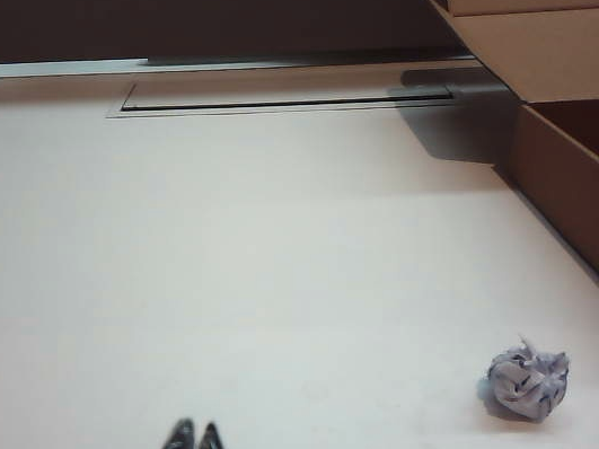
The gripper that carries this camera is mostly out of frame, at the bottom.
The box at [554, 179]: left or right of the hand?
Right, as far as I can tell.
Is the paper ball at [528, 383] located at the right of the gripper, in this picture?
yes
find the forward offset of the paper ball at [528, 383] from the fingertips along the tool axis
4 inches more.
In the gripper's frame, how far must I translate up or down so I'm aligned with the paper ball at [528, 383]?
Shift 4 inches down.
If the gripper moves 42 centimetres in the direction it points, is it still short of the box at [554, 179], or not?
no
